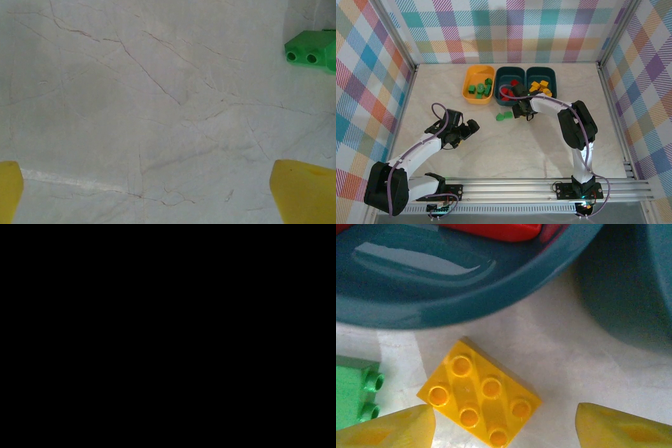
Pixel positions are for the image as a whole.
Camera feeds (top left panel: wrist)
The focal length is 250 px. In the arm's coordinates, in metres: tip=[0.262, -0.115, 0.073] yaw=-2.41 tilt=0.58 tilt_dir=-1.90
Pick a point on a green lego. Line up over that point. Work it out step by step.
Green lego: at (319, 50)
Going straight down, the gripper lands at: (95, 127)
Offset right in the image ≈ 0.161 m
Offset up in the image ≈ 0.039 m
Image right, in the arm's axes = (cos(yaw), sin(yaw)) = (cos(-2.41), sin(-2.41)) = (-0.744, -0.668)
Image up, in the arm's axes = (-sin(yaw), cos(yaw)) = (0.668, -0.744)
Move = offset right × image right + offset up × image up = 0.161 × (-0.744, -0.668) + 0.039 × (0.668, -0.744) = (-0.094, -0.137) m
Target = tip + move = (0.262, -0.115) + (-0.094, -0.137) = (0.168, -0.252) m
Length of the move = √((-0.094)² + (-0.137)²) = 0.166 m
Lined up before moving (within 0.02 m)? 0.166 ≥ 0.02, so no
